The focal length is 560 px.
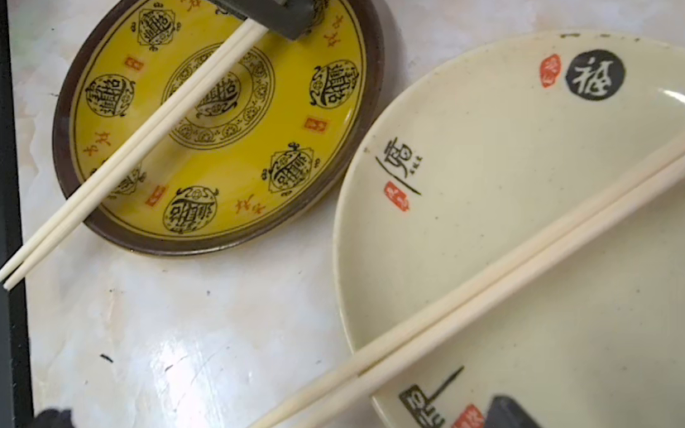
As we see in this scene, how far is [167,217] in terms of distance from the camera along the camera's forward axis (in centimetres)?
22.2

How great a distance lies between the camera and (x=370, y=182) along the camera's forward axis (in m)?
0.20

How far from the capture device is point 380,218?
0.662ft

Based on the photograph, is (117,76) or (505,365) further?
(117,76)

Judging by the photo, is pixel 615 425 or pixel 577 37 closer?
pixel 615 425

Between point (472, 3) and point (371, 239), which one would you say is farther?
point (472, 3)

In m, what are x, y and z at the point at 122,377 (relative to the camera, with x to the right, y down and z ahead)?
(-0.082, 0.055, 0.208)

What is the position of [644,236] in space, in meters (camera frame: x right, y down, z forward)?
(0.093, 0.005, 0.191)

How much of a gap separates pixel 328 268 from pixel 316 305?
13 millimetres

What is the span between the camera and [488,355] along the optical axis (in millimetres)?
186

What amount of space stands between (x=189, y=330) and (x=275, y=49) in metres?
0.12

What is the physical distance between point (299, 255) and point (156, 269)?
59mm

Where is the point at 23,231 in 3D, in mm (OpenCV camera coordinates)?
(-145, 7, 240)

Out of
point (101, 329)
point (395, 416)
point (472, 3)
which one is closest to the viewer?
point (395, 416)

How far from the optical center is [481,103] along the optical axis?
21.2cm

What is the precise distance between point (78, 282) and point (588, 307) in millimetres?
188

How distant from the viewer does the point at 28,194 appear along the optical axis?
0.25 meters

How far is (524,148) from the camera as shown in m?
0.21

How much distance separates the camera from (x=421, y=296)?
19.5cm

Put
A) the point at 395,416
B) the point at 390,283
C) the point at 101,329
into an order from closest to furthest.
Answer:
the point at 395,416 < the point at 390,283 < the point at 101,329

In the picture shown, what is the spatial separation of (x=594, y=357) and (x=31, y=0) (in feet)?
1.08

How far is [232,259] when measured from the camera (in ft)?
0.71

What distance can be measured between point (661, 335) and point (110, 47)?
0.803 feet
